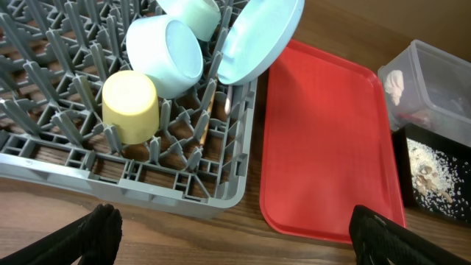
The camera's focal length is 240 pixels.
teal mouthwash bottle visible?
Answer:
No
0.088 metres forward along the gripper axis — would that still leave it short of the rack seen at (147, 187)?
Answer:
Yes
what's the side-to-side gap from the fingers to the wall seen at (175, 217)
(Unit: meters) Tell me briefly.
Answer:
I don't see the wall anywhere in the frame.
